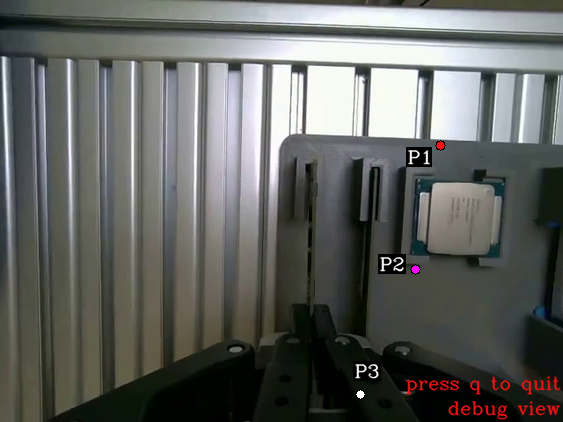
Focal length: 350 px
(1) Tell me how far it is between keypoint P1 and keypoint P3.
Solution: Best guess: 17.3 cm.
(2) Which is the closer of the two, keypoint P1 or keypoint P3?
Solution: Keypoint P3 is closer.
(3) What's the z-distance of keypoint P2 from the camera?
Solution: It's about 21.2 cm away.
